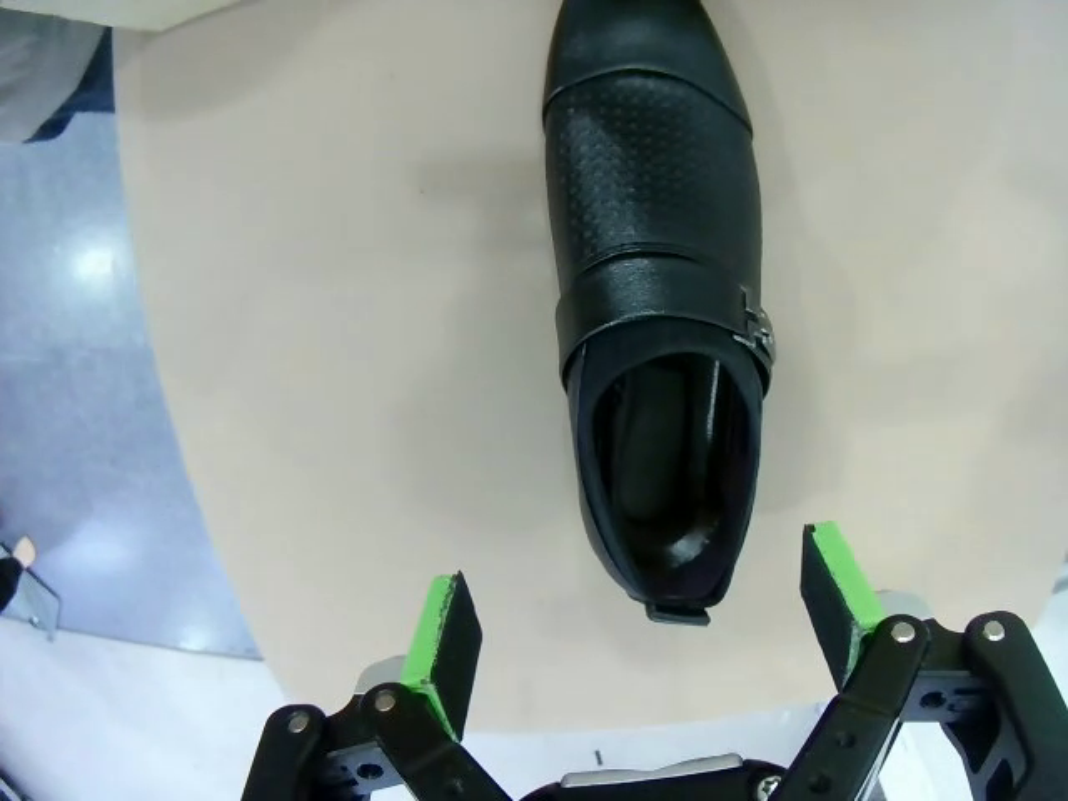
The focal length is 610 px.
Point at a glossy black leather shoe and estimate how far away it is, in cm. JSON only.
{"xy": [651, 167], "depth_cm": 19.9}
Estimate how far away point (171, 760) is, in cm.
193.9
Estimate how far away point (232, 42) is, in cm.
23.2
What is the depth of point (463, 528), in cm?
32.4
